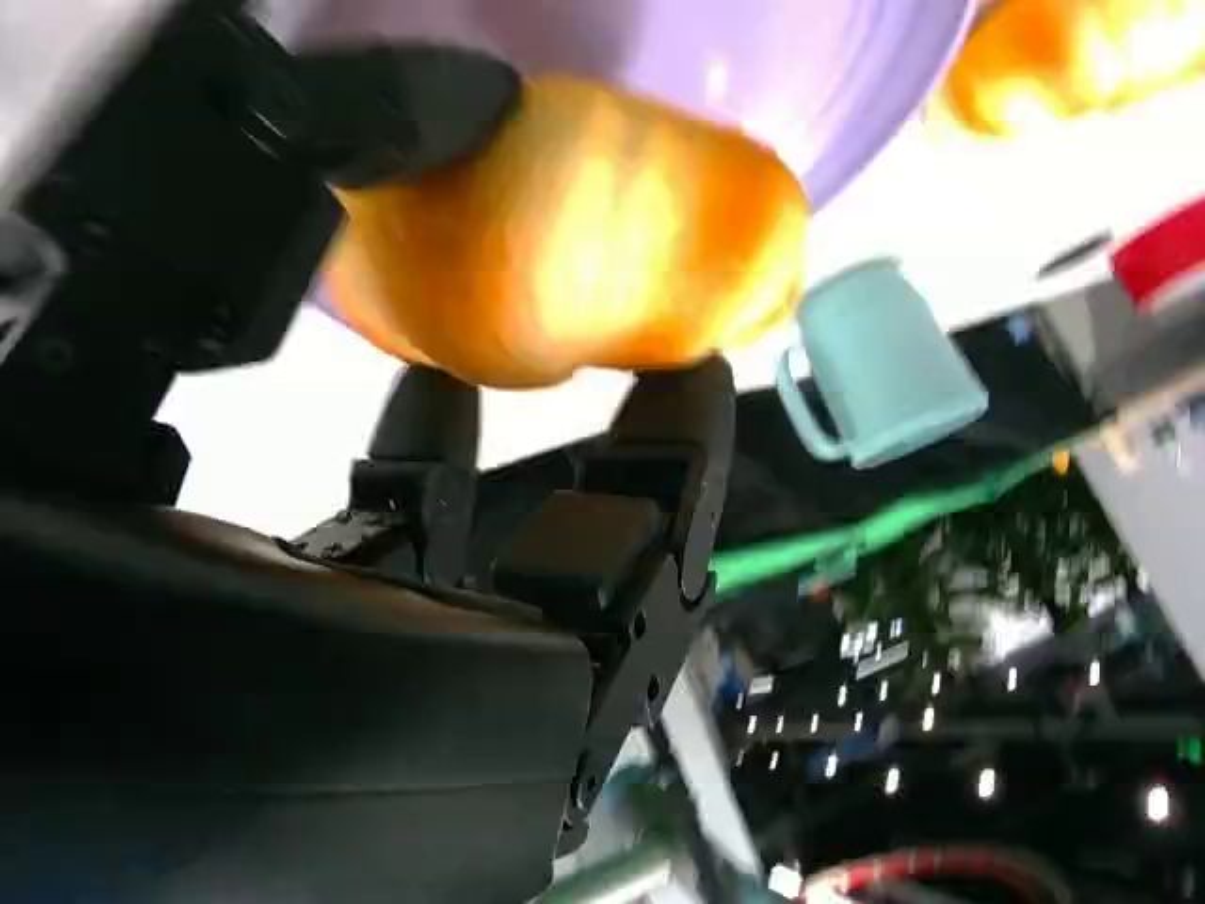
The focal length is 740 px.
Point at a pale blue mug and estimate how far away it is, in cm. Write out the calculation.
Pixel: (876, 368)
Edge pixels: (789, 417), (939, 327)
Span in pixels = √((939 − 789)² + (417 − 327)²) = 175 px
Actual span ≈ 9.5 cm
Depth = focal length × actual span / span in pixels = 740 × 9.5 / 175 = 40.2 cm
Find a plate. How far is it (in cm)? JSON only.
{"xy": [793, 57], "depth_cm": 21.9}
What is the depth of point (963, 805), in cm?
448.8
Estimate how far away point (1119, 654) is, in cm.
419.1
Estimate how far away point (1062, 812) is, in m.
4.25
